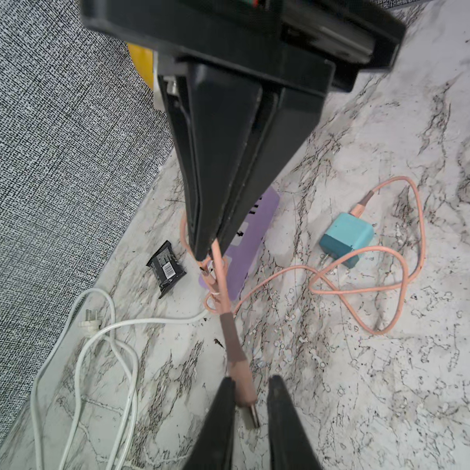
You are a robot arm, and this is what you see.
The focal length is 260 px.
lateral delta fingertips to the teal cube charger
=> 11.0 cm to the right
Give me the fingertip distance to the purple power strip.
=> 24.9 cm
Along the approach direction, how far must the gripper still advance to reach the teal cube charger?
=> 18.5 cm
